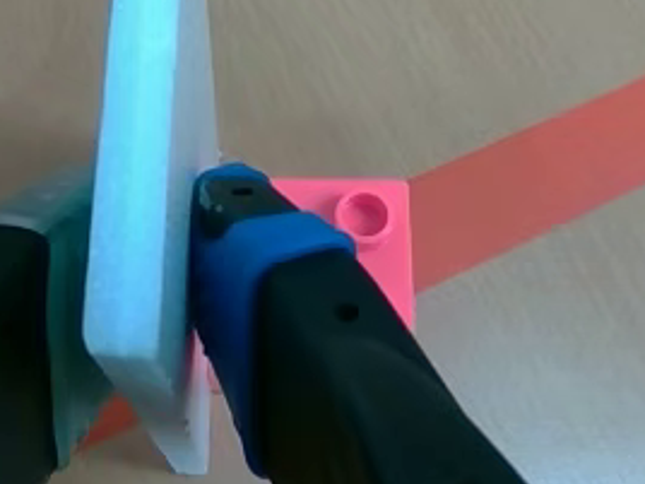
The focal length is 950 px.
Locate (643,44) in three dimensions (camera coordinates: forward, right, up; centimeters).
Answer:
(20.6, 6.9, 4.3)

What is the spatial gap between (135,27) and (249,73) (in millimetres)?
96

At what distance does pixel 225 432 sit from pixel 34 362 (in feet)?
0.217

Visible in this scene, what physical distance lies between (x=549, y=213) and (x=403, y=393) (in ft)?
0.390

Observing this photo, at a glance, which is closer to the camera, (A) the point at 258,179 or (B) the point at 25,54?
(A) the point at 258,179

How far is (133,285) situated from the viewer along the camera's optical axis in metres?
0.083

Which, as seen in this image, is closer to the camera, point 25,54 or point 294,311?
point 294,311

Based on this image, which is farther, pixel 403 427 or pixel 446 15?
pixel 446 15

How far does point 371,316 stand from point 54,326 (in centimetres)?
3.9

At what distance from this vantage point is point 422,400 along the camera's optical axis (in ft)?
0.254

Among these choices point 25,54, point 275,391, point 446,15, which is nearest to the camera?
point 275,391

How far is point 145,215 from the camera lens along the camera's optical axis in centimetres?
8.5

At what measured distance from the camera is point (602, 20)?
206 mm

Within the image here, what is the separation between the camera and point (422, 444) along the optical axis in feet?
0.238

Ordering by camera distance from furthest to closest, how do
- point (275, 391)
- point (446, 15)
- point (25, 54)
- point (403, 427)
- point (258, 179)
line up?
point (446, 15) > point (25, 54) > point (258, 179) > point (275, 391) > point (403, 427)

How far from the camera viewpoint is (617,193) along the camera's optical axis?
194mm

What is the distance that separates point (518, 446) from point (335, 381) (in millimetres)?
103

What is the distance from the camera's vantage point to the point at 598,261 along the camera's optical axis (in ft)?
0.617

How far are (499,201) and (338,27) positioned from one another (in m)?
0.048

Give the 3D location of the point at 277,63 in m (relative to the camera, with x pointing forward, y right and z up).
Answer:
(0.187, -0.009, 0.036)

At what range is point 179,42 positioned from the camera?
9.4 centimetres

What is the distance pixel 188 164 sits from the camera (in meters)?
0.108

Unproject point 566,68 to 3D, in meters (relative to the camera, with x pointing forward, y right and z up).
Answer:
(0.200, 0.051, 0.037)
